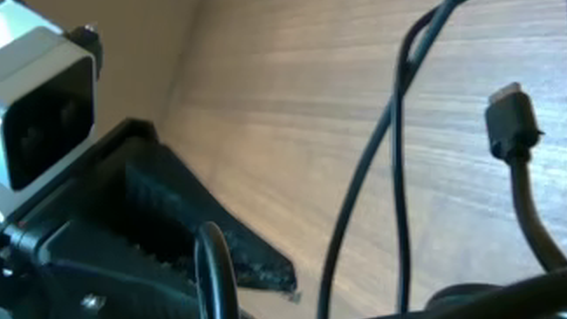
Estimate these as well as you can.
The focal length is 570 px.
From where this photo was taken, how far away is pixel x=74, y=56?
~179 millimetres

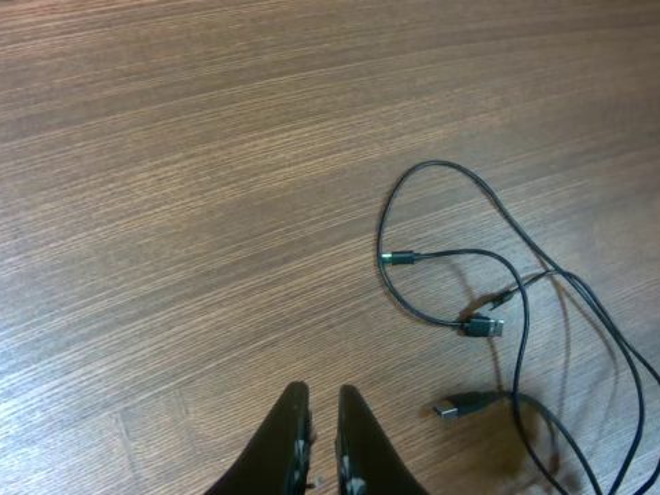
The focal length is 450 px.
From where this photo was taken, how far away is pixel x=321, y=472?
~289 millimetres

